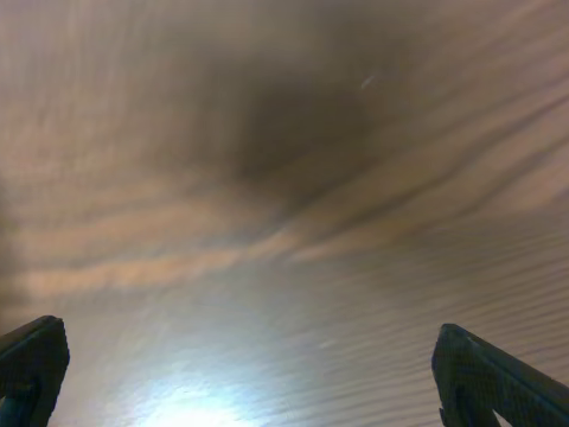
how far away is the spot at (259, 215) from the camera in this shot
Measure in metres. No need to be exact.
0.22 m.

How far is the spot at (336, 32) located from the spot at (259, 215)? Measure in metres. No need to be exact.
0.12 m.

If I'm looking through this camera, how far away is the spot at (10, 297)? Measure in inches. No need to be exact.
8 in.

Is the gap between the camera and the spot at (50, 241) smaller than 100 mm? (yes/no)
No.

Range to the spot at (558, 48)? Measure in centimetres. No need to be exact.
23 cm.

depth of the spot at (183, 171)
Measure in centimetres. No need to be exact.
22 cm.

